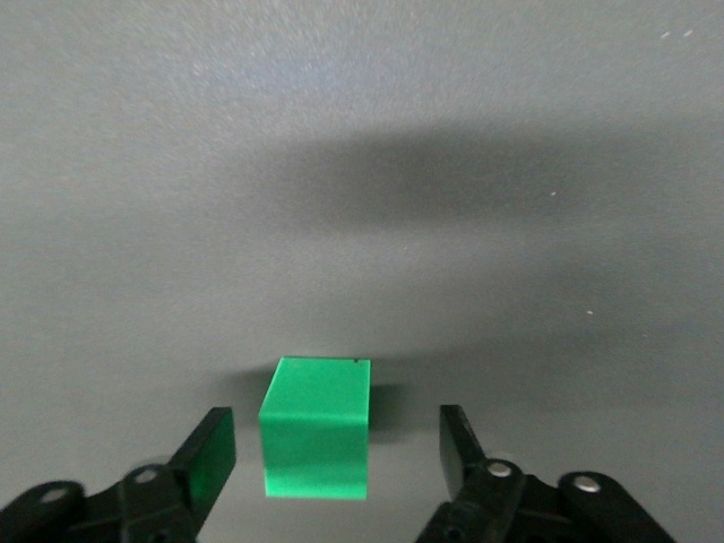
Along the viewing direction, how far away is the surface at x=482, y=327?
15.9 cm
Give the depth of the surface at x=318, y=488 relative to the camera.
14.3 cm
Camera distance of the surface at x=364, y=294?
15.7 cm
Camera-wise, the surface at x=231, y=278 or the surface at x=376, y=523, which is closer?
the surface at x=231, y=278
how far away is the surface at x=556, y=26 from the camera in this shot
12.6 cm
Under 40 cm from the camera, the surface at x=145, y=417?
yes
